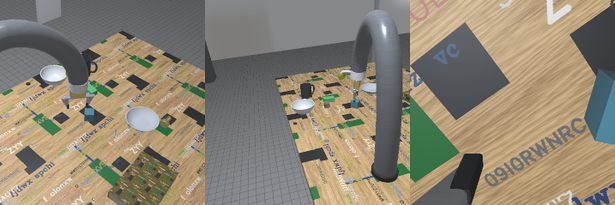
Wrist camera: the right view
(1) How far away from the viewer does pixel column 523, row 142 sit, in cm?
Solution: 21.1
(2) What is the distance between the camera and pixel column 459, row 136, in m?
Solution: 0.214
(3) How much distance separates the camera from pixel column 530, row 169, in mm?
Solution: 217
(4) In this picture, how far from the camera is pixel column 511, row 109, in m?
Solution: 0.203
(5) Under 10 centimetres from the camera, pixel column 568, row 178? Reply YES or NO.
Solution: NO.
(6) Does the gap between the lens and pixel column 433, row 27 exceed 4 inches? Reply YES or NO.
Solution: YES.
